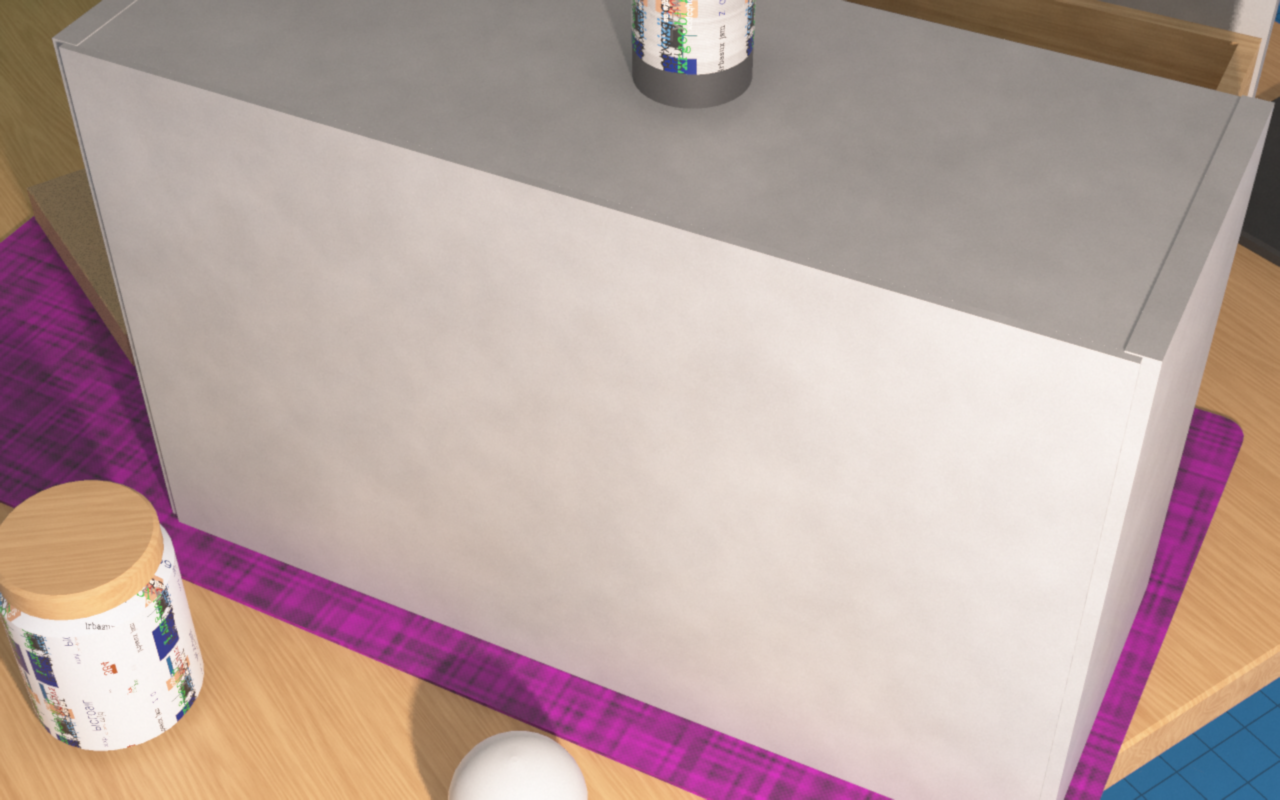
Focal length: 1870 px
From where the picture was taken, the jar @ (98, 615) is about 0.758 metres away.
From the viewpoint, the point at (773, 719) is farther than the point at (1049, 195) by approximately 0.139 metres.
Seen from the camera, the point at (366, 78) lies at a depth of 0.711 metres.
Of the two, the point at (446, 128) and the point at (392, 461), the farther is the point at (392, 461).
The range from the camera to the point at (473, 765) is 0.744 metres.
Along the camera's viewing axis, the point at (441, 239) is 0.699 metres out.
